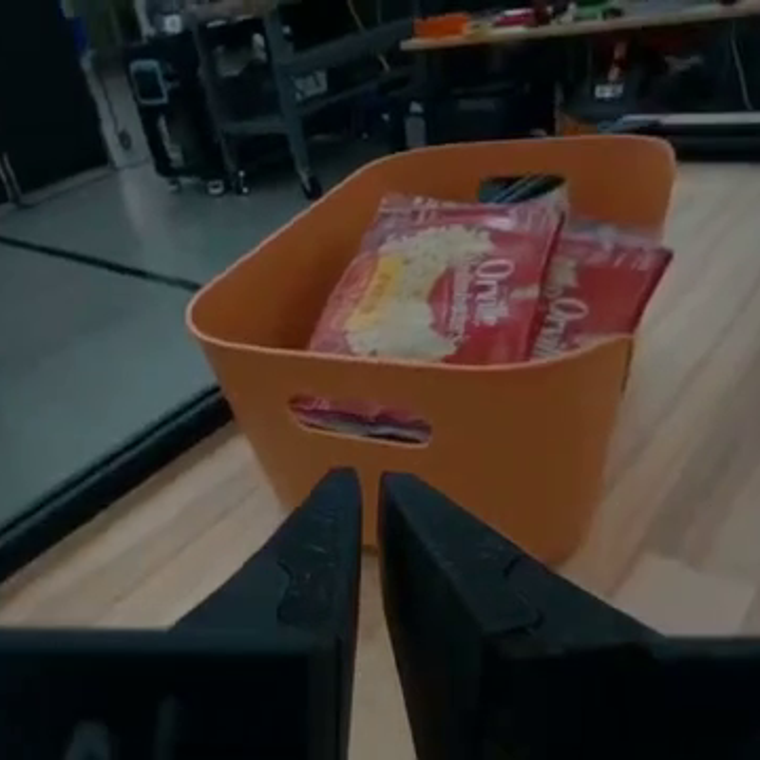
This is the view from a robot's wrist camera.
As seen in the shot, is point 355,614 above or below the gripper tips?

Below.

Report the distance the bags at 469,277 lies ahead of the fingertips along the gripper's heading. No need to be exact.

22 cm.

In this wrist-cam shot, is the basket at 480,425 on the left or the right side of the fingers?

Right.

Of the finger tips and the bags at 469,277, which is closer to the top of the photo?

The bags at 469,277.

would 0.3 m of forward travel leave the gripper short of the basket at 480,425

No.

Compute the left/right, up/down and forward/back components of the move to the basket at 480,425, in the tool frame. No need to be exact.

Right by 5 cm / down by 4 cm / forward by 12 cm.

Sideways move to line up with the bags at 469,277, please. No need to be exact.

Right by 6 cm.

